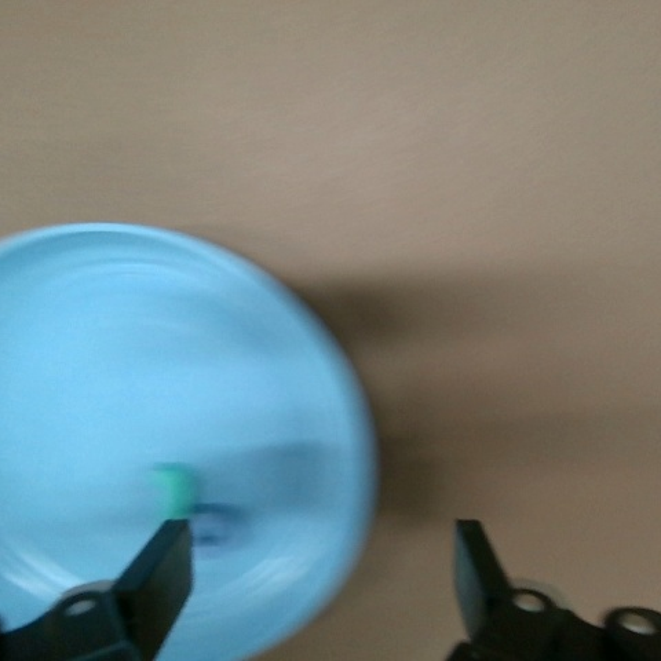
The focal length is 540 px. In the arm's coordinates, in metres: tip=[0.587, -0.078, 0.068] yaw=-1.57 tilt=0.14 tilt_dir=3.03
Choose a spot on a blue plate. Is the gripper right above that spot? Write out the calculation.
Blue plate: pixel (87, 357)
Spot straight below the gripper: (334, 452)
Offset right in the image ~ -0.105 m
Offset up in the image ~ 0.040 m
Image right, in the arm's axes = (cos(yaw), sin(yaw)) = (cos(-1.57), sin(-1.57)) = (0.001, -1.000)
Image up, in the arm's axes = (-sin(yaw), cos(yaw)) = (1.000, 0.001)
Move = offset right * image right + offset up * image up = -0.105 * (0.001, -1.000) + 0.040 * (1.000, 0.001) = (0.040, 0.105) m
New position = tip + move = (0.587, -0.078) + (0.040, 0.105) = (0.627, 0.027) m
Distance to move = sqrt(0.040**2 + 0.105**2) = 0.112 m
Lined up (within 0.02 m)? 0.112 >= 0.02, so no
